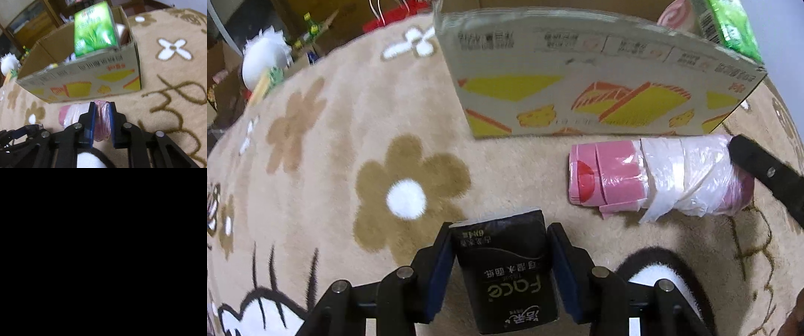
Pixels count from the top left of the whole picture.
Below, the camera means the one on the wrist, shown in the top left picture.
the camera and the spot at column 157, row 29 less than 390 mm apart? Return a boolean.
true
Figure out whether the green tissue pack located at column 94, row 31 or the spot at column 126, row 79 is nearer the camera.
Should be the green tissue pack located at column 94, row 31.
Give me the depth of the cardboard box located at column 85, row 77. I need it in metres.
Maybe 0.15 m.
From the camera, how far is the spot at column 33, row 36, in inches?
I'd estimate 44 in.
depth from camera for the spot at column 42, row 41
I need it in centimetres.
I'd estimate 25 cm.
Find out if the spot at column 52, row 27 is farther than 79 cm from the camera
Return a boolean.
true
